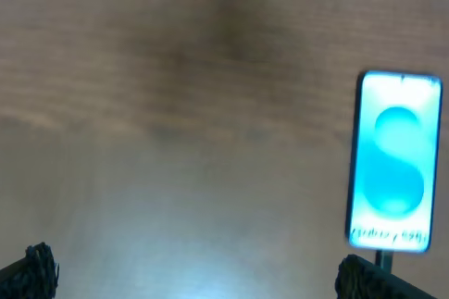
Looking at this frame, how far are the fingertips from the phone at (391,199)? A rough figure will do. The gap is 244 millimeters.
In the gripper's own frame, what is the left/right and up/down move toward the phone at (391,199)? It's 174 millimeters right and 71 millimeters down.
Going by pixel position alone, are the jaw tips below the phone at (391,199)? Yes.
